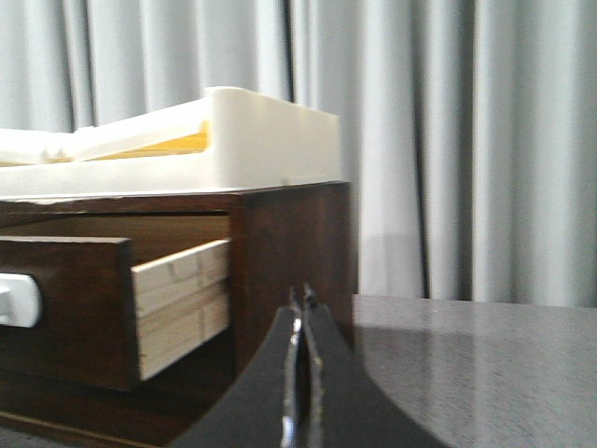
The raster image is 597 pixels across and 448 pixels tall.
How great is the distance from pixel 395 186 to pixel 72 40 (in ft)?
2.292

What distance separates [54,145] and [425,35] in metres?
0.585

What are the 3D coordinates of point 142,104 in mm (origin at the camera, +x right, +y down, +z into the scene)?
(-322, -222, 924)

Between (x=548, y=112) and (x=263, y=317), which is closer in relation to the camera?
(x=263, y=317)

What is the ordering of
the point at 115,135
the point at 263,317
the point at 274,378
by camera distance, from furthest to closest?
the point at 115,135
the point at 263,317
the point at 274,378

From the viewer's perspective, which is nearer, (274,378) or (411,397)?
(274,378)

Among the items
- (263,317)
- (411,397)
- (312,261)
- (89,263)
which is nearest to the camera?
(89,263)

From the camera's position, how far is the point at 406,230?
76.7 cm

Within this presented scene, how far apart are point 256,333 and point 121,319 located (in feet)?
0.359

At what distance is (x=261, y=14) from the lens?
2.681 ft

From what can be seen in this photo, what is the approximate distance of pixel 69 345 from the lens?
246mm

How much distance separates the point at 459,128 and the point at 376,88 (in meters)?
0.149

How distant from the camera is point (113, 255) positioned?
225 millimetres

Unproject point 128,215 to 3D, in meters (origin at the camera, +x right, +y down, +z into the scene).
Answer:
(-0.132, 0.001, 0.350)

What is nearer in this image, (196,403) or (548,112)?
(196,403)

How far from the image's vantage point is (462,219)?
758 millimetres

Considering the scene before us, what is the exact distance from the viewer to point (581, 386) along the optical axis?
443 mm

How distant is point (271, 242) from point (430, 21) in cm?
55.5

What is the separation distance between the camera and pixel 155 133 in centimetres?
33.6

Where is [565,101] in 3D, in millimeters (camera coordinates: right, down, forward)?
(386, -165, 676)

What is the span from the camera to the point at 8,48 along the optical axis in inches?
36.41

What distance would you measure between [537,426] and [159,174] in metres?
0.363

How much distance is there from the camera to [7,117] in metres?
0.935
